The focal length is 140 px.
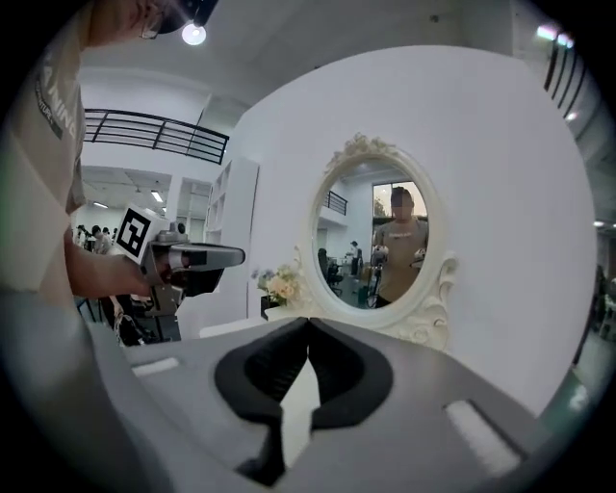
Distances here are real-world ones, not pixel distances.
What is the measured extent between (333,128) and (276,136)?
0.698m

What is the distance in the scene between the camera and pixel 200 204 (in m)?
3.526

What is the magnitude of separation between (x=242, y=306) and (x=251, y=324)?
64.4 cm

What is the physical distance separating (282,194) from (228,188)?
575mm

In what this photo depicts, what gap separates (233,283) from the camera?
116.9 centimetres

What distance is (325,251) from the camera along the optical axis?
662mm

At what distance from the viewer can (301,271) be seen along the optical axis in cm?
69.4

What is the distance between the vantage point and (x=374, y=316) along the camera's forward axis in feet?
1.453

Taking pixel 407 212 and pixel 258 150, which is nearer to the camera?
pixel 407 212

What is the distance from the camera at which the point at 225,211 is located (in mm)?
1105

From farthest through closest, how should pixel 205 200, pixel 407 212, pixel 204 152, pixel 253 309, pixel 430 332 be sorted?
pixel 205 200 → pixel 204 152 → pixel 253 309 → pixel 407 212 → pixel 430 332

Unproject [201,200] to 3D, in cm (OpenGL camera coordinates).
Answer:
(-307.4, 129.1, -352.4)

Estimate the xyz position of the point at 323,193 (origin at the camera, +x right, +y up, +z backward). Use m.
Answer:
(0.072, 0.246, -0.654)

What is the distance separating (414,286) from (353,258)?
24.9 centimetres

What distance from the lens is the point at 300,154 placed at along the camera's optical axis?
0.802 meters

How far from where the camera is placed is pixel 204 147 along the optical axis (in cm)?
263.7

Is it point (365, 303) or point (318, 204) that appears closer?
point (365, 303)
